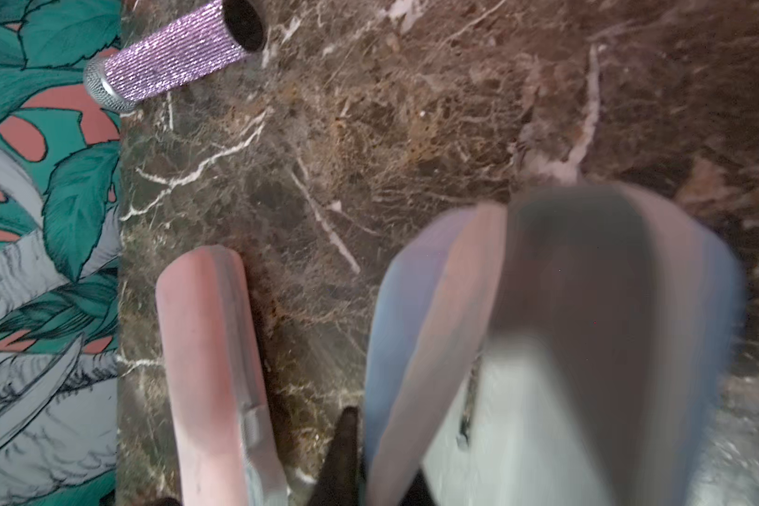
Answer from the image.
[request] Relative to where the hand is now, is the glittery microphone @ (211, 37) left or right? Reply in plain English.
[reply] Measured against the claw, the glittery microphone @ (211, 37) lies left.
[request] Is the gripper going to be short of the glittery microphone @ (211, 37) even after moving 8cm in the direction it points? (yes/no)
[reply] Yes
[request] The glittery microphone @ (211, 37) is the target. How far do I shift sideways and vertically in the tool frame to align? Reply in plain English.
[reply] To line the gripper up with the glittery microphone @ (211, 37) in its own frame, it should move 11.2cm to the left and 10.5cm up.
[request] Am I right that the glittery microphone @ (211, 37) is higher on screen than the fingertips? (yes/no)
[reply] Yes.
